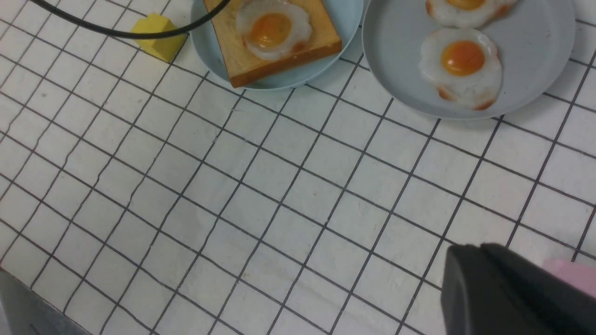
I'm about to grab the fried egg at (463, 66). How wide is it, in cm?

7.3 cm.

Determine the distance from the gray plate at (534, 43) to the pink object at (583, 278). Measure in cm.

21.5 cm.

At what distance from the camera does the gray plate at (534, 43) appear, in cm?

39.1 cm.

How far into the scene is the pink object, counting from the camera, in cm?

30.4 cm.

